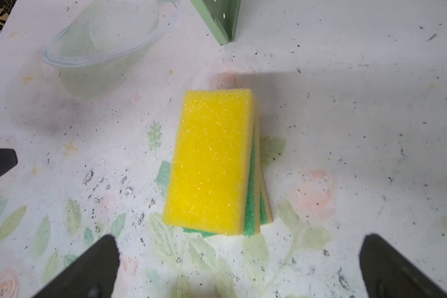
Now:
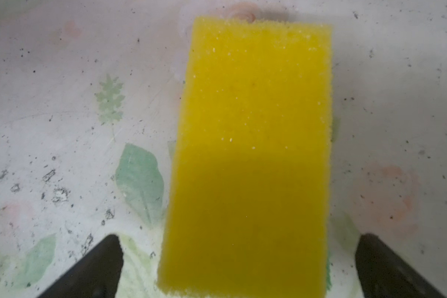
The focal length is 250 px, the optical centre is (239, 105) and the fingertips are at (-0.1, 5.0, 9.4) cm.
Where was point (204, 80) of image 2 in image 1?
[187, 123]
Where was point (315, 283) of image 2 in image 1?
[233, 219]
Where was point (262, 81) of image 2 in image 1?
[214, 122]
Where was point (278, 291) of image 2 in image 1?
[216, 226]
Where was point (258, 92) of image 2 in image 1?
[212, 128]
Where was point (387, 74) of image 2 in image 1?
[318, 108]
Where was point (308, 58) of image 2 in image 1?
[236, 108]
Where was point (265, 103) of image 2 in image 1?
[215, 133]
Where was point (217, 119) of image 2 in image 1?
[192, 144]
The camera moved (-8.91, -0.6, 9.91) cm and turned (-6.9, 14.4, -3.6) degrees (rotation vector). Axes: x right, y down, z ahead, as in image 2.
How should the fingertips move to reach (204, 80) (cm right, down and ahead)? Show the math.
In image 1: (187, 123)
Lens distortion: small
Corrected for the turn = (187, 123) rotated by (6.9, -14.4, 3.6) degrees = (116, 87)
Parallax in x = 116 - 204 = -88 px
Pixels from centre = 116 - 239 = -123 px
Depth = (focal length × move right - pixels from centre × move ahead) / parallax = (250 × (-8.91) - (-123) × 9.91) / (-88) = (-2227.5 - (-1218.93)) / (-88) = -1008.57 / (-88) = 11.5 cm
Right of the camera = (x - centre x) × depth / focal length = (204 - 239) × 11.5 / 250 = -1.6 cm
Down from the camera = (y - centre y) × depth / focal length = (80 - 105) × 11.5 / 250 = -1.1 cm
From the fingertips = (right, down, depth) - fingertips = (-1.6, -1.1, 11.5) - (-0.1, 5.0, 9.4) = (-1.5, -6.1, 2.1) cm
Between the fingers? no
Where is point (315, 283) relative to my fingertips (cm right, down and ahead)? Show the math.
In image 1: (233, 219)
Lens distortion: small
Corrected for the turn = (233, 219) rotated by (6.9, -14.4, 3.6) degrees = (164, 186)
Parallax in x = 164 - 315 = -151 px
Pixels from centre = 164 - 239 = -75 px
Depth = (focal length × move right - pixels from centre × move ahead) / parallax = (250 × (-8.91) - (-75) × 9.91) / (-151) = (-2227.5 - (-743.25)) / (-151) = -1484.25 / (-151) = 9.8 cm
Right of the camera ≈ 3.0 cm
Down from the camera ≈ 6.5 cm
From the fingertips = (right, down, depth) - fingertips = (3.0, 6.5, 9.8) - (-0.1, 5.0, 9.4) = (3.1, 1.5, 0.4) cm
Between the fingers? maybe
